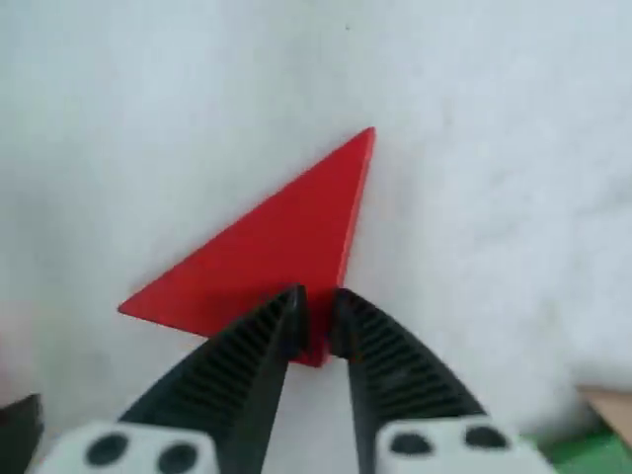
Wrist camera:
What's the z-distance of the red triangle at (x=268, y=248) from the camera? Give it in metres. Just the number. 0.141
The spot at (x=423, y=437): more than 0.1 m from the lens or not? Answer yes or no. No
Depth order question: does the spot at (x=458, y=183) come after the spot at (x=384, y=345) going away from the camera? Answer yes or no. Yes
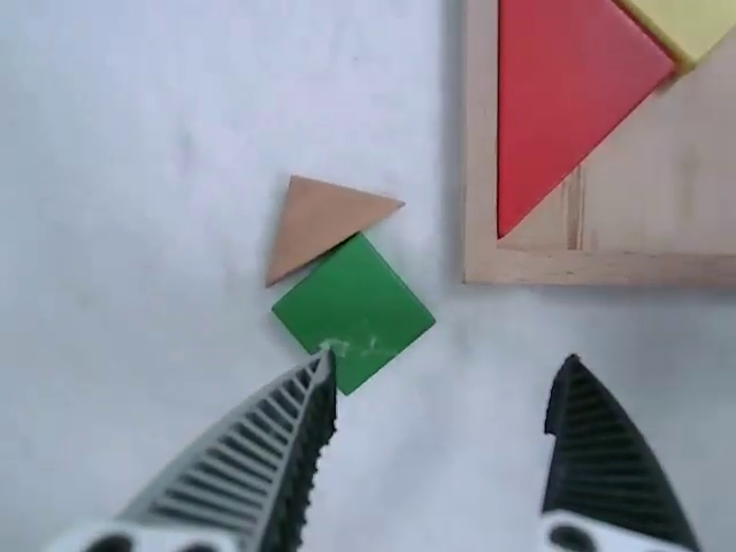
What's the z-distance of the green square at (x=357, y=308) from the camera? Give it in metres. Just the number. 0.149
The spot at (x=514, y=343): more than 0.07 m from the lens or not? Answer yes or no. Yes
